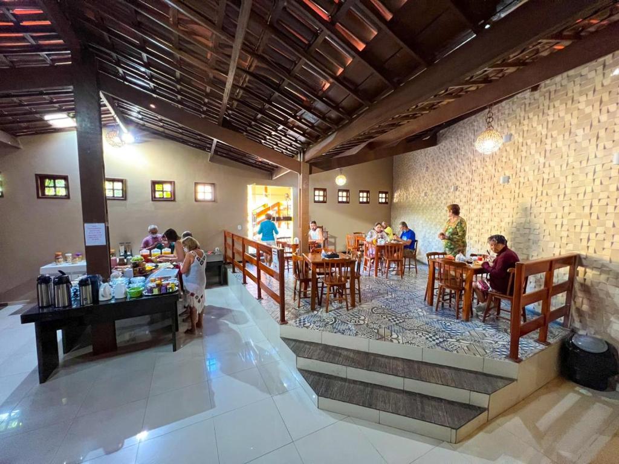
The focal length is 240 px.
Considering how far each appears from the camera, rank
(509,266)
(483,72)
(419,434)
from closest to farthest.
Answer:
(419,434) < (483,72) < (509,266)

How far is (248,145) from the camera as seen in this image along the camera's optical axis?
4473mm

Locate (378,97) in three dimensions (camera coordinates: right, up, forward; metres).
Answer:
(0.89, 1.74, 3.04)

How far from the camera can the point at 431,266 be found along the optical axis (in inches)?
149

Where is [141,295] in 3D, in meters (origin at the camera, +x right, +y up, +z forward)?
(-2.25, -0.84, 3.15)

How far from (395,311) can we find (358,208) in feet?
19.6

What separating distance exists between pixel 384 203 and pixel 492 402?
7.84 meters

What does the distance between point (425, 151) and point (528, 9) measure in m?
6.02

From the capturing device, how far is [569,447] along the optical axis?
6.49 feet

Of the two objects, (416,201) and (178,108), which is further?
(416,201)

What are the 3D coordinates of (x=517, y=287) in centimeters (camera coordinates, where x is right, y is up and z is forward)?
(210, -56, 238)

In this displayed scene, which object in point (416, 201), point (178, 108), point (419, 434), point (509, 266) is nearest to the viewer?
point (419, 434)

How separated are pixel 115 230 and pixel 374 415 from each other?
23.6 ft

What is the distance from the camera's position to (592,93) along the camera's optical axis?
9.94 feet

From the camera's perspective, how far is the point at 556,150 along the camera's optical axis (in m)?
3.49

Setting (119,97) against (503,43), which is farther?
(119,97)

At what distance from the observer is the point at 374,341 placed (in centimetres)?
279

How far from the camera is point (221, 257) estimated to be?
6691 millimetres

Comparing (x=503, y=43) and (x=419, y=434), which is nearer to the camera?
(x=503, y=43)

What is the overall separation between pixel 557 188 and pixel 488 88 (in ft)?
7.09

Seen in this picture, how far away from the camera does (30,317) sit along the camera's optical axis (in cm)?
259

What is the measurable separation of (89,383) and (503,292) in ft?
17.0

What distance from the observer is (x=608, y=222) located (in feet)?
9.46
